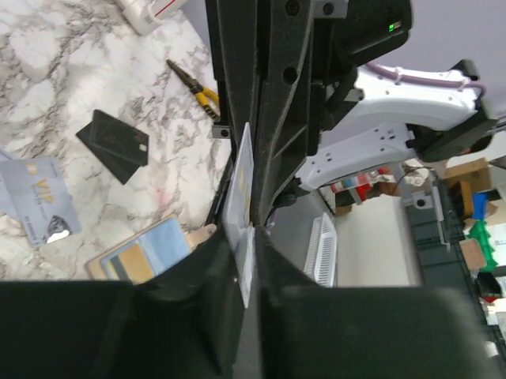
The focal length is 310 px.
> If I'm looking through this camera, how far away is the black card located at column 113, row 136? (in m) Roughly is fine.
about 0.42 m
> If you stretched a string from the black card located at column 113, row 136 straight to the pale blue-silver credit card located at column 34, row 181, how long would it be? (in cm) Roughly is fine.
about 13 cm
